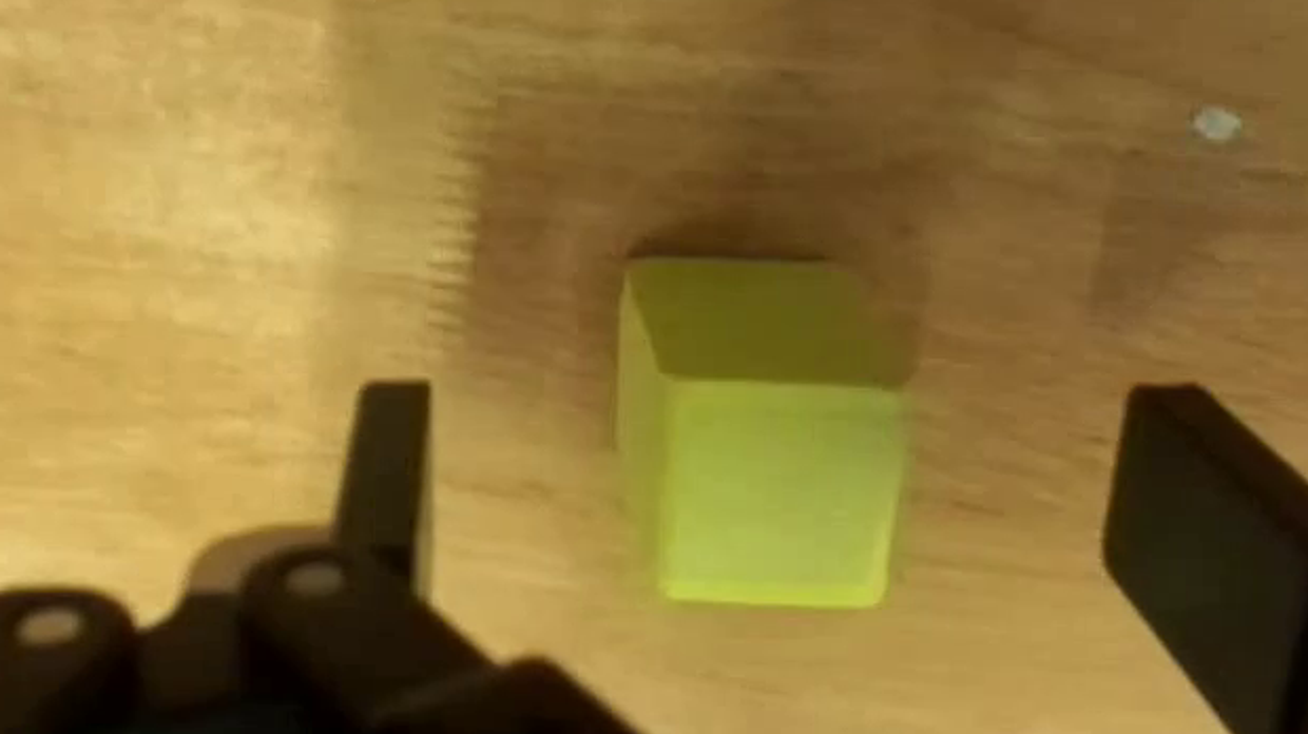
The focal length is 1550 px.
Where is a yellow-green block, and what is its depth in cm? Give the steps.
Position in the image: (758, 393)
Opposite edges: (757, 605), (766, 263)
Apparent size = √((766 - 757)² + (605 - 263)²) = 342 px
Actual size ≈ 4.2 cm
Depth = focal length × actual size / apparent size = 1550 × 4.2 / 342 = 19.0 cm
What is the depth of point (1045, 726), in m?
0.24
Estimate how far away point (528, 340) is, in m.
0.21
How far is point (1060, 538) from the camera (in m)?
0.22
